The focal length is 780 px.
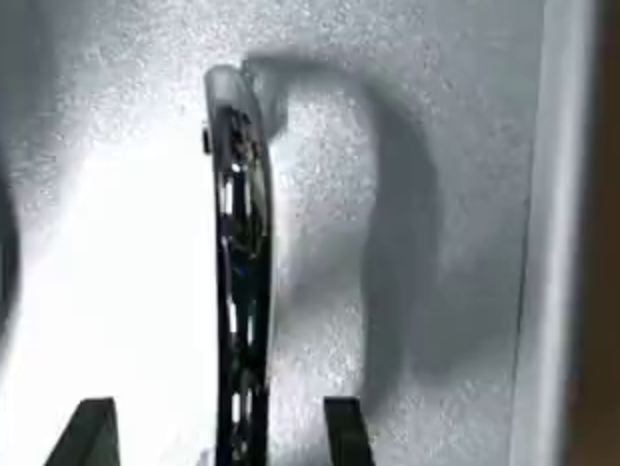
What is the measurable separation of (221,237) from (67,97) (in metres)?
0.063

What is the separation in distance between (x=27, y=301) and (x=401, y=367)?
0.303 ft

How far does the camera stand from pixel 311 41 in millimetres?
167

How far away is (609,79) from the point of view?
11.96 inches

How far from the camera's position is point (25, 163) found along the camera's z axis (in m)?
0.183

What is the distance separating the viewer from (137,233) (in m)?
0.183

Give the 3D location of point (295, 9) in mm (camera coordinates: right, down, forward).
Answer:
(-3, -49, 166)

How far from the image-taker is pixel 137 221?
0.600 ft

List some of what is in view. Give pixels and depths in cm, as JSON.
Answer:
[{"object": "lid handle", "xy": [235, 217], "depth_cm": 14.1}]

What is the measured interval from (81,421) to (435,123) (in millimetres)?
93

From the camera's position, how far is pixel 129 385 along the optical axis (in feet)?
0.631

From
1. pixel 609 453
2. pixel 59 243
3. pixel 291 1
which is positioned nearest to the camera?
pixel 291 1

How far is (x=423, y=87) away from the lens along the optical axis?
16.6cm

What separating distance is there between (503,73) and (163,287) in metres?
0.092

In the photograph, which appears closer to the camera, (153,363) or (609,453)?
(153,363)

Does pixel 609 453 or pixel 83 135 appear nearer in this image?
pixel 83 135

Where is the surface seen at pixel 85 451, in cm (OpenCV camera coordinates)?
(-3.7, 3.6, 13.0)

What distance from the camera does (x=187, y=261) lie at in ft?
0.601
